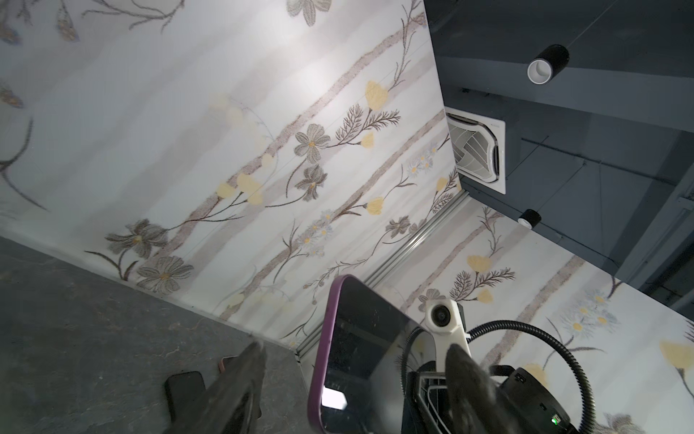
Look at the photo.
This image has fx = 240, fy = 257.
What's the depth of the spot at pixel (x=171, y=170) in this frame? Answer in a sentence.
The spot at pixel (x=171, y=170) sits about 50.6 cm away.
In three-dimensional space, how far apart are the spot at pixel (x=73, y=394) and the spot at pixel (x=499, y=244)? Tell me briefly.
Roughly 108.3 cm.
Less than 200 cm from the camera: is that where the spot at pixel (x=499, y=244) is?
yes
